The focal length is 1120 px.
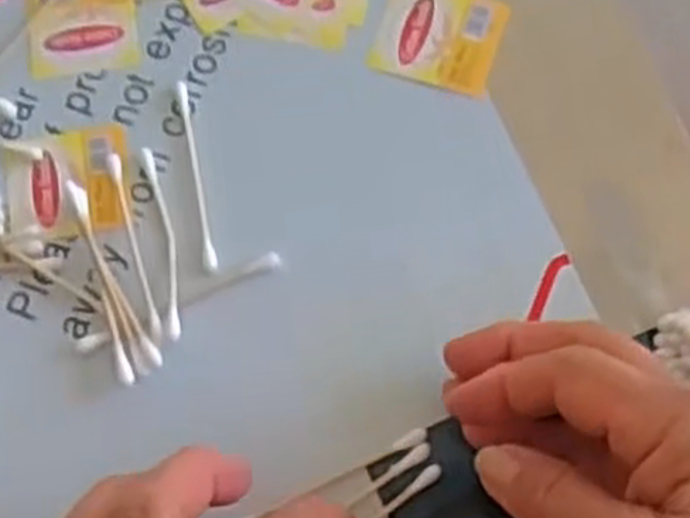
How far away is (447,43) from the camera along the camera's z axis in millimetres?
405

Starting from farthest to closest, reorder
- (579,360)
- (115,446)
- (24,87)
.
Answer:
1. (24,87)
2. (115,446)
3. (579,360)

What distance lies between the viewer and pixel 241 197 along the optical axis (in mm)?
393

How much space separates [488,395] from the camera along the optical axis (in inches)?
12.75

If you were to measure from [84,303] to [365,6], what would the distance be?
5.76 inches

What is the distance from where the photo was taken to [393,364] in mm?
382

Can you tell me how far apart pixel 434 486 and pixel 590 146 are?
0.129m

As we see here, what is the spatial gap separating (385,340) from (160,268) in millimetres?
81

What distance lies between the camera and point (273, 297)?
0.385 metres

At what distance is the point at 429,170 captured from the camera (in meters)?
0.393

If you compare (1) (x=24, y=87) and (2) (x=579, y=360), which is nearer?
(2) (x=579, y=360)

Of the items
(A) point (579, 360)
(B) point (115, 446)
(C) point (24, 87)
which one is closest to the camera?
(A) point (579, 360)

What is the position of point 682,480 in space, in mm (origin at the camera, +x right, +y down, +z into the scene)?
(85, 56, 275)

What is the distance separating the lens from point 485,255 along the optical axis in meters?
0.383

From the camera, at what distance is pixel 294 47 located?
41.2 cm

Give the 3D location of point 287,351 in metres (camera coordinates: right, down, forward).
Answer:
(-0.019, 0.032, 0.383)

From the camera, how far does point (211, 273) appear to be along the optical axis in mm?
386

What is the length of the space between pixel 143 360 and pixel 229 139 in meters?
0.085

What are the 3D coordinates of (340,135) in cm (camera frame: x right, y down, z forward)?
(-0.2, -4.4, 39.9)

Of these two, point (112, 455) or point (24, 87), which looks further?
point (24, 87)

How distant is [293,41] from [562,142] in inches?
4.14

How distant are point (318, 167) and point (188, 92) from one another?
2.21 inches

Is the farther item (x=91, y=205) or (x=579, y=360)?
(x=91, y=205)
